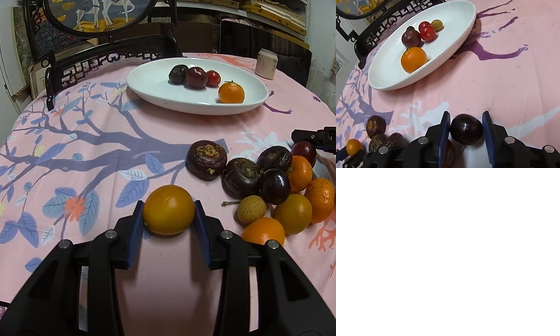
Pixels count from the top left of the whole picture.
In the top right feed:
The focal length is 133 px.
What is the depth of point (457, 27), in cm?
23.6
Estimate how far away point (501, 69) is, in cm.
15.3
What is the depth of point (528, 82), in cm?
12.9
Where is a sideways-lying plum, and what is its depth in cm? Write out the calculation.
Location: (466, 129)
Edges: (451, 122), (482, 136)
Apparent size = sqrt((482 - 451)^2 + (136 - 122)^2) = 34 px
True size: about 2.9 cm
Distance from the camera = focal length * true size / apparent size = 133 * 2.9 / 34 = 11.3 cm
